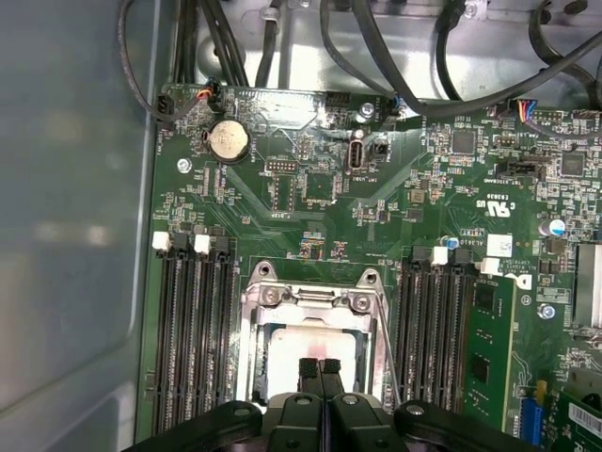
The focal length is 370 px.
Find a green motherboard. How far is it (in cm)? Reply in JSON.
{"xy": [468, 214], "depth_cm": 19.5}
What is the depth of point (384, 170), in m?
0.20
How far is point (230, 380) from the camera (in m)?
0.19
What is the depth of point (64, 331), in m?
0.14
